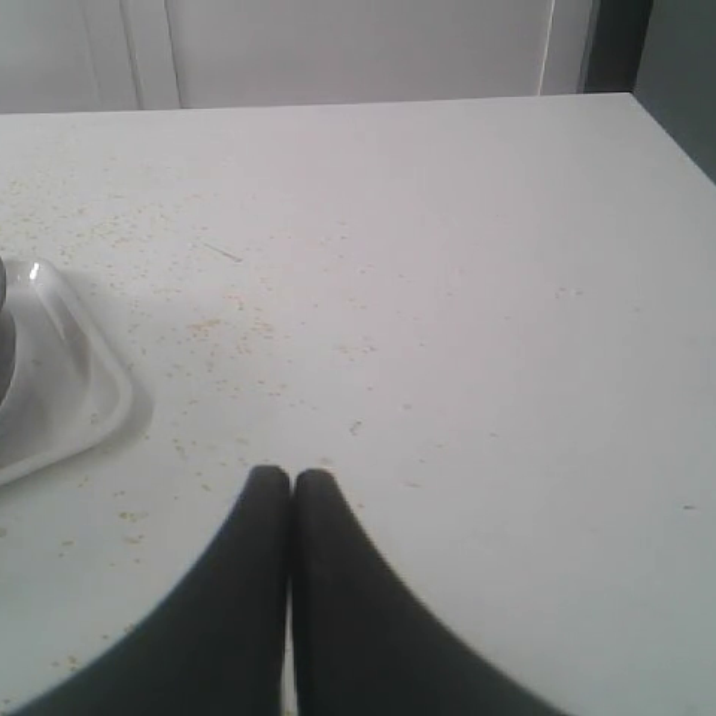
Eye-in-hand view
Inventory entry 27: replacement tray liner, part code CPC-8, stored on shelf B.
**Question:** What direction, left or right, puts the gripper in line with the tray at <69, 372>?
**Answer:** left

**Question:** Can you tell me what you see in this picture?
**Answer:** Two dark gripper fingers point over a white surface scattered with small brownish specks, with part of a white tray holding something grey at the left edge.

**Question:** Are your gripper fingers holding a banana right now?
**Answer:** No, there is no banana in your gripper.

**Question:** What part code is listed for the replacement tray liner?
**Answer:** CPC-8

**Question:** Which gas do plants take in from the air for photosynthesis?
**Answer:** Carbon dioxide

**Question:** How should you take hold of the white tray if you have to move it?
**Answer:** Grip its rim and keep it level.

**Question:** I need the approach-axis distance from the fingertips to the tray at <69, 372>.
**Answer:** 261mm

